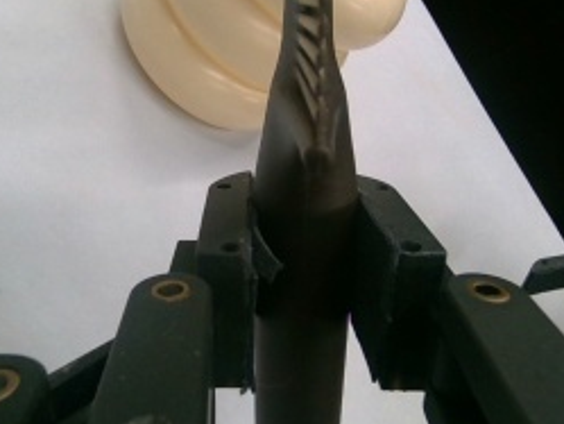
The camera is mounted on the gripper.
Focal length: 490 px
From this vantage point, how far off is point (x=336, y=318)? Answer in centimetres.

Around 9.7 cm.

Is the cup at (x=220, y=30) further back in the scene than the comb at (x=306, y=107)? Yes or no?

Yes.

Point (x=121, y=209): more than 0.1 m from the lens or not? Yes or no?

Yes.

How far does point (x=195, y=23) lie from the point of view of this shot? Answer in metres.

0.195 m from the camera.

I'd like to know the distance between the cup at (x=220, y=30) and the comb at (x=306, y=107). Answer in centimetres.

Around 12.1 cm, point to point.

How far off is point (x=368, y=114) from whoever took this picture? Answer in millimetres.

About 371 mm.

